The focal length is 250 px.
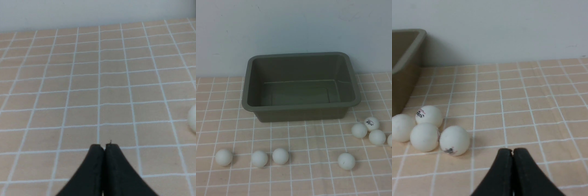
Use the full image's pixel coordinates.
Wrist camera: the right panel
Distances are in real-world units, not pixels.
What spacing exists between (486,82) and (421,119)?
0.599ft

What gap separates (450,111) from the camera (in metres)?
0.44

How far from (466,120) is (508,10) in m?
0.27

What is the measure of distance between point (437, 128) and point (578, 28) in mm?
385

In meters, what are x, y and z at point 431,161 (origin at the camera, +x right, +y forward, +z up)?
(-0.080, 0.341, -0.086)

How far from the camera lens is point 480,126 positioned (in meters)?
0.39

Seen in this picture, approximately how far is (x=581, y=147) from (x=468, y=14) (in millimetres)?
364

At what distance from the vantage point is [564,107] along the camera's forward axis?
0.41 metres

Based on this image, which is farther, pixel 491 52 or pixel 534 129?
pixel 491 52

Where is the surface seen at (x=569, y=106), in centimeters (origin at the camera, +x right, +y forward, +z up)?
(13.5, 41.6, -1.5)

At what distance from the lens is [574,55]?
576 mm

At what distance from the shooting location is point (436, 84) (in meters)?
0.53

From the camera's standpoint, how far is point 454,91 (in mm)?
493

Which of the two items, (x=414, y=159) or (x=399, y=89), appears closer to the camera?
(x=414, y=159)

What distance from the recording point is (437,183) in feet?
1.01

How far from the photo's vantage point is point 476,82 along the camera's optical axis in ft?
1.69

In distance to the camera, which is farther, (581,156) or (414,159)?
(414,159)
